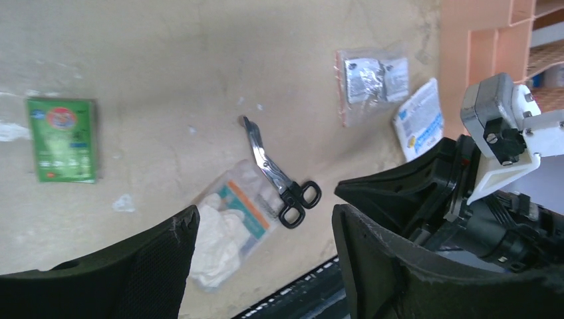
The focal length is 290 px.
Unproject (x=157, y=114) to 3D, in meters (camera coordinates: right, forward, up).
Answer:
(-0.108, 0.240, 0.040)

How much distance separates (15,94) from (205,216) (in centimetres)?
16.7

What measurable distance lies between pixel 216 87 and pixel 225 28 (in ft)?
0.170

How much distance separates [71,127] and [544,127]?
0.286 metres

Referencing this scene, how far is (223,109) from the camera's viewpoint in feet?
0.884

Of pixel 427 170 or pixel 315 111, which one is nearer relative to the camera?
pixel 427 170

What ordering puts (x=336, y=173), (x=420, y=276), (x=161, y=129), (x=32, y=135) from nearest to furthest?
(x=420, y=276) < (x=32, y=135) < (x=161, y=129) < (x=336, y=173)

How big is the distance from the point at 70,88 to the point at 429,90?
1.352 ft

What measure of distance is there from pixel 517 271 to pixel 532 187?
66.0 cm

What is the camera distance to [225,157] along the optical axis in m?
0.283

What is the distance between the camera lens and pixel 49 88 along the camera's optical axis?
19.8 cm

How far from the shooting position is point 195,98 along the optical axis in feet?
0.834

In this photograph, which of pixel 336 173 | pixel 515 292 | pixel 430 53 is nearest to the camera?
pixel 515 292

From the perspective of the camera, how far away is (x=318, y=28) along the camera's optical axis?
1.001 feet

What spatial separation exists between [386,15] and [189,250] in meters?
0.358

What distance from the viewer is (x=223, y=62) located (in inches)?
10.22

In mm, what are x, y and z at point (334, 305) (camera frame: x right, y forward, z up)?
(71, 421, -212)

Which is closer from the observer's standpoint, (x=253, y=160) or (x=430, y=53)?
(x=253, y=160)

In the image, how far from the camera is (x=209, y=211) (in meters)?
0.279

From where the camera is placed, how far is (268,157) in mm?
308

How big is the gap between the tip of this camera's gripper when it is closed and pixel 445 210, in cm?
13.2

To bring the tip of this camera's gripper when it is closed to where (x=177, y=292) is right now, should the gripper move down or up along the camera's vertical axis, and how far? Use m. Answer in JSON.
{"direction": "down", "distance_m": 0.029}

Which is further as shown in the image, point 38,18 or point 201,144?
point 201,144

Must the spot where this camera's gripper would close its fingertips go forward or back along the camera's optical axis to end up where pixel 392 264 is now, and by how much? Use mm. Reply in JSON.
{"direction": "back", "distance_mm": 66}

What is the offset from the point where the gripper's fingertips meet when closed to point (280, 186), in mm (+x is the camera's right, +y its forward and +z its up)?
(1, 176, -2)

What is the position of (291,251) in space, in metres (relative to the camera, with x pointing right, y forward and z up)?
(0.007, 0.361, -0.113)

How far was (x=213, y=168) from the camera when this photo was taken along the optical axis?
27.8 centimetres
